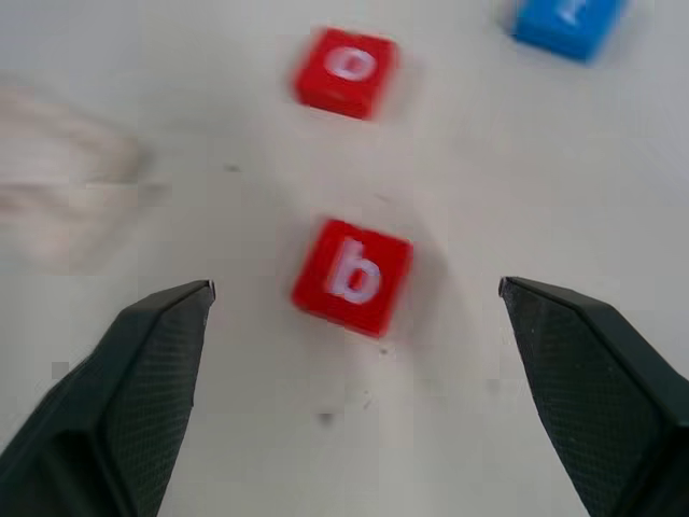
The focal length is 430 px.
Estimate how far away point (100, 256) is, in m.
0.17
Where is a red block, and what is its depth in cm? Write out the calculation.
Pixel: (352, 275)
Endpoints: (307, 260), (399, 292)
Apparent size = √((399 − 307)² + (292 − 260)²) = 97 px
Actual size ≈ 3.2 cm
Distance = focal length × actual size ÷ apparent size = 430 × 3.2 ÷ 97 = 14.2 cm
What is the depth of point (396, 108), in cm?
17.2
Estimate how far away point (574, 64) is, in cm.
16.9
